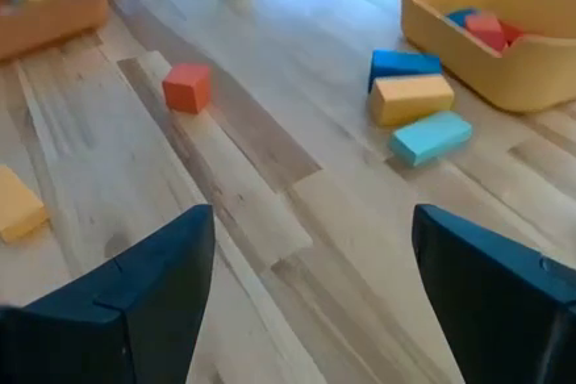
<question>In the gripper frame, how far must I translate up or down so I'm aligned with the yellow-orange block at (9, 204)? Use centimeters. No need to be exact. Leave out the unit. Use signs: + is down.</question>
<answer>+7</answer>
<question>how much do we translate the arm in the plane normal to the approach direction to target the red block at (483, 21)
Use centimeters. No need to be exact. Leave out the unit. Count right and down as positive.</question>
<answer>+20, -2</answer>
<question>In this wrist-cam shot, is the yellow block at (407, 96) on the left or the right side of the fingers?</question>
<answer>right</answer>
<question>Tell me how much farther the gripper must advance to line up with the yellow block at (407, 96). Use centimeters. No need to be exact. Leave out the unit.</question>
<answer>24</answer>
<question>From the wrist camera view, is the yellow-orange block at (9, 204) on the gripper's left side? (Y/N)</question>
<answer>Y.</answer>
